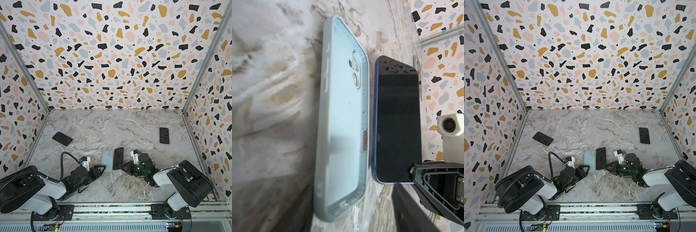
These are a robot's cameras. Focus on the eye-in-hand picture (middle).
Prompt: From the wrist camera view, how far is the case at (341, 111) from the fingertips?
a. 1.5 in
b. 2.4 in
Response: b

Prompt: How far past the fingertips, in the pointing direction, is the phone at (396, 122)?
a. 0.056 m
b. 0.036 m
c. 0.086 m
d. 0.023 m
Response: c

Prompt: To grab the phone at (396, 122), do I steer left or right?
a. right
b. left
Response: a

